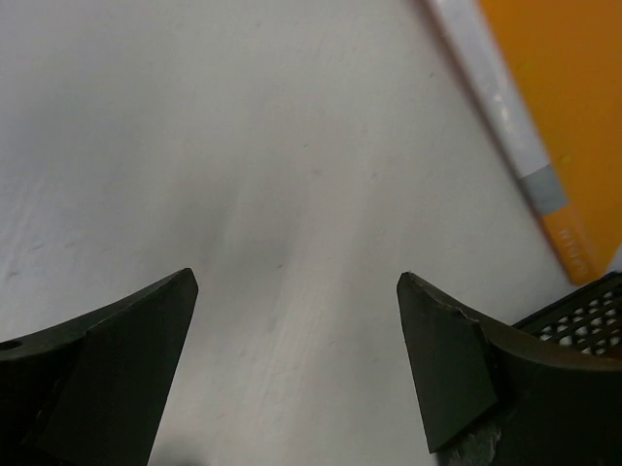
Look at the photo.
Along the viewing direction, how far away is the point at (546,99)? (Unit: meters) 0.320 m
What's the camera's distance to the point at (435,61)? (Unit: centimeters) 28.9 cm
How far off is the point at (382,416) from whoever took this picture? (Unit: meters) 0.270 m
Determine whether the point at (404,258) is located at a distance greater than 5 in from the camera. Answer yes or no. yes
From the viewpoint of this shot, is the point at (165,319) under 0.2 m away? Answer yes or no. yes
